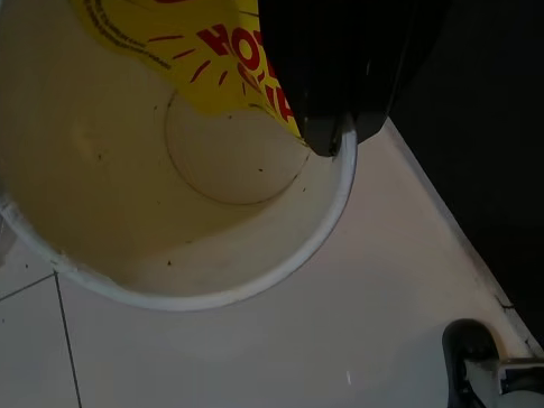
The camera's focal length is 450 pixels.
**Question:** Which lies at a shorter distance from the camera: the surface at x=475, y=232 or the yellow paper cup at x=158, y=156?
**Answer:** the yellow paper cup at x=158, y=156

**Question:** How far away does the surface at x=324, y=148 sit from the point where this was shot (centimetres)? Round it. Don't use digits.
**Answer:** nine centimetres

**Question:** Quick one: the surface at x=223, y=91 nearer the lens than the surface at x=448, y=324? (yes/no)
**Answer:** yes

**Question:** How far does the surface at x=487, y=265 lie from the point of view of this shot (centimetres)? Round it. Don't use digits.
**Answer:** fifty-eight centimetres

